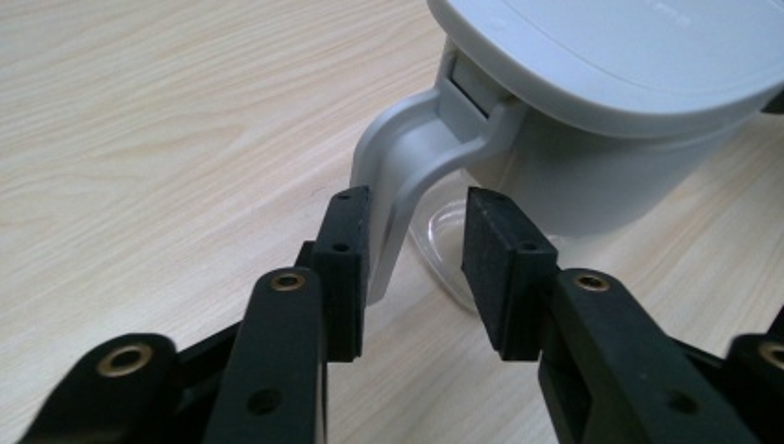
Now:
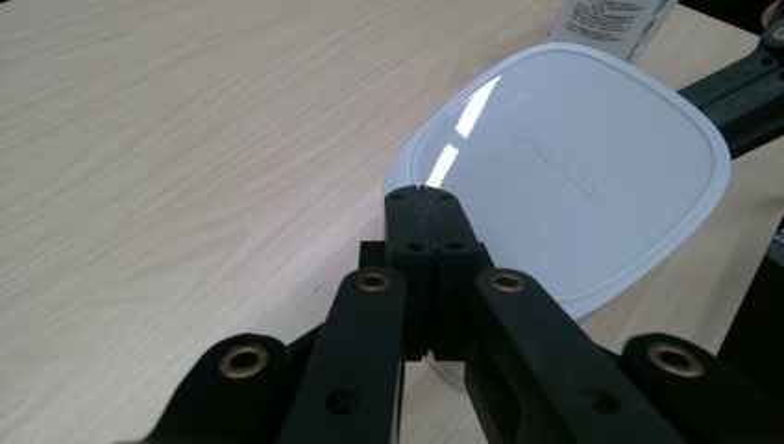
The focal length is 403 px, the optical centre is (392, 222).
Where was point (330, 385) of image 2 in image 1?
on the gripper
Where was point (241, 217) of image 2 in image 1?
[240, 112]
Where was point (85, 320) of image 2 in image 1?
[49, 192]
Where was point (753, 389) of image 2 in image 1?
on the gripper
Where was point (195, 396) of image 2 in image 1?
on the gripper
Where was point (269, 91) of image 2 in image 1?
[288, 1]
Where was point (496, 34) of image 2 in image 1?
out of view
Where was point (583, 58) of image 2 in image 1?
out of view
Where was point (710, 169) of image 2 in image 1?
out of view
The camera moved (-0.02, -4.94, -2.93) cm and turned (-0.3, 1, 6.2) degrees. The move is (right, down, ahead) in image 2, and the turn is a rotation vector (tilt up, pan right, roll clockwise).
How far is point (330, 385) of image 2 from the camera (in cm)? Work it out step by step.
Match in image 1: it moves with the camera, so can't triangulate
Estimated depth ≈ 5.3 cm
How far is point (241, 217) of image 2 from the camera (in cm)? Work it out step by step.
Match in image 1: (240, 112)
Lens distortion: small
With the camera's turn undone = (240, 112) rotated by (0.3, -1, -6.2) degrees = (220, 127)
Disparity in y = 127 - 217 = -90 px
Pixels from centre = 127 - 222 = -95 px
Depth = (focal length * move down - pixels from centre * move ahead) / disparity = (403 * (-4.94) - (-95) * (-2.93)) / (-90) = (-1990.82 - 278.35) / (-90) = -2269.17 / (-90) = 25.2 cm
